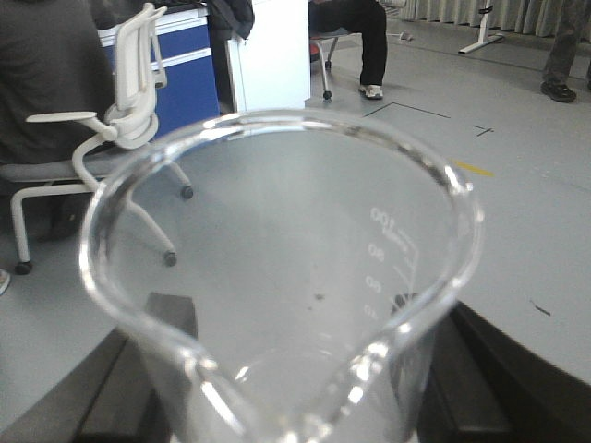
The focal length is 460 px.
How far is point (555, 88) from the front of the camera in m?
2.96

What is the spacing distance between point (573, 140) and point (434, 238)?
2.81 metres

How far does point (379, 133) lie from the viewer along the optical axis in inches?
4.60

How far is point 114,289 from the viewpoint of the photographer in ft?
0.30

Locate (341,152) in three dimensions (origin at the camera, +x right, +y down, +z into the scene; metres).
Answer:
(0.012, -0.014, 0.121)

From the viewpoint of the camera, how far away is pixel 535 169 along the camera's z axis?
2.26 meters

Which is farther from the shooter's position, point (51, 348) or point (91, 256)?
point (51, 348)

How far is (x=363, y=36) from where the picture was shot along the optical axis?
10.158 feet

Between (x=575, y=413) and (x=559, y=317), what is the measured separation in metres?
1.67

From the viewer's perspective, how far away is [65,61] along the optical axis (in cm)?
147.5

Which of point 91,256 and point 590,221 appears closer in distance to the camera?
point 91,256

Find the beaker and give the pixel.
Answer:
(277, 267)

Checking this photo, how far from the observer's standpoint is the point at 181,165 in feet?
0.38

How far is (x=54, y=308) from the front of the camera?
157.5 centimetres

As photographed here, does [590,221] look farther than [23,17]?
Yes

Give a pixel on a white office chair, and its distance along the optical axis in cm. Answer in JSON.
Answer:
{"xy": [110, 138], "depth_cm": 148.4}

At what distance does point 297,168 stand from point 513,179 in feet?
7.59

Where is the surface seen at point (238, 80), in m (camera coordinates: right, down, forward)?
(-0.312, -0.698, 2.528)

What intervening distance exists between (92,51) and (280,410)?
1.70 m
